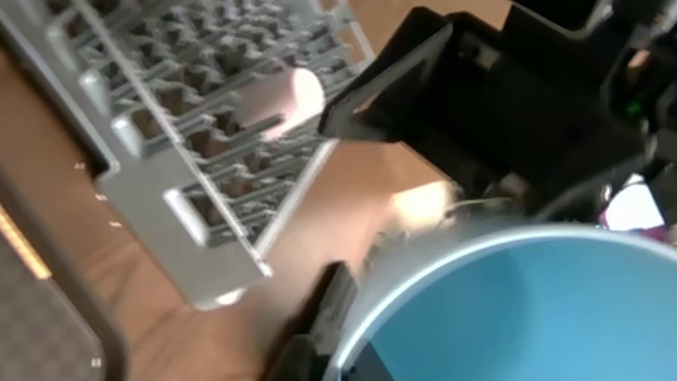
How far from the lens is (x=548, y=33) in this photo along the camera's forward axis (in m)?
0.209

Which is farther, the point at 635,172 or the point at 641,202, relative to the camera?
the point at 641,202

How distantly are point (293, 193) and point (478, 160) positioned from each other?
0.400 m

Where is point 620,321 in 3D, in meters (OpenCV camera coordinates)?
(0.054, 0.025, 0.095)

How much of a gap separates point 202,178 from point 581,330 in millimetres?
335

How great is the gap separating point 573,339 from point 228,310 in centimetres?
45.4

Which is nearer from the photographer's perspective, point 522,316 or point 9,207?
point 522,316

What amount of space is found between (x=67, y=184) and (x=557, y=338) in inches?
15.78

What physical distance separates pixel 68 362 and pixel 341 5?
2.057ft

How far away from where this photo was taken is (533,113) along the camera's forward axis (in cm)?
21.3

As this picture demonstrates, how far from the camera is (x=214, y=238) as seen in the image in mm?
432

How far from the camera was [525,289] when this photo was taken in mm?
111

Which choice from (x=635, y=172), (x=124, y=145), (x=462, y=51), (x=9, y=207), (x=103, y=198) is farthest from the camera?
(x=103, y=198)

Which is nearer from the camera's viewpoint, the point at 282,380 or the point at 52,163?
the point at 282,380

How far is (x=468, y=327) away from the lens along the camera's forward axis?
11.9 centimetres

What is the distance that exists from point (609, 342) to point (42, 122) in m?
0.429

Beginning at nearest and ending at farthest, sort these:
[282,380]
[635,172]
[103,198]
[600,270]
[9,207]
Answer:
[282,380]
[600,270]
[635,172]
[9,207]
[103,198]

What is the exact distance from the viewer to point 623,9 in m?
0.189

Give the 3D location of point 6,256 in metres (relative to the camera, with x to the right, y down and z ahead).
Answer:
(-0.235, 0.047, 0.340)

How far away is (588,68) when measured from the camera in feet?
0.675

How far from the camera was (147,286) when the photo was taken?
43.8 cm

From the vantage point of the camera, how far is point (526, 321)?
112 millimetres

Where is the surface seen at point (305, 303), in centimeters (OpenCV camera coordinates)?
(-4.4, 14.7, 63.8)
